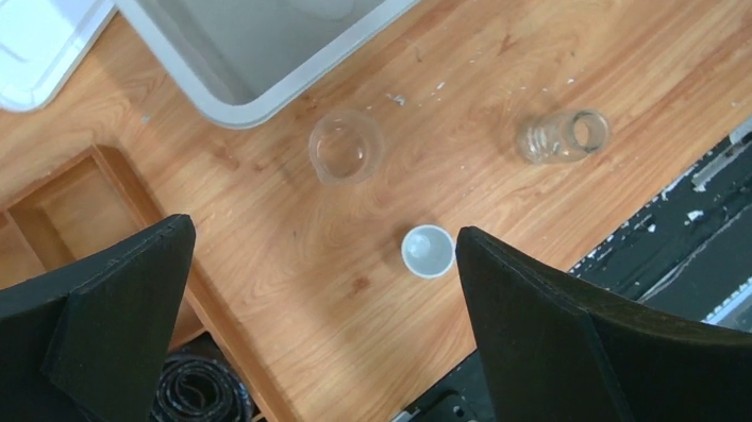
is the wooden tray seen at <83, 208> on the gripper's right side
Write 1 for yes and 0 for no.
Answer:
0
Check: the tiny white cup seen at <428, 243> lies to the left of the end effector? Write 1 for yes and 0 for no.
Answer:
0
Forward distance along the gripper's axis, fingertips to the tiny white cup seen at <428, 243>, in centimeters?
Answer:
About 12.9 centimeters, forward only.
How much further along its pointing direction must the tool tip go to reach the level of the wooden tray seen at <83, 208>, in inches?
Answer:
5.9 inches more.
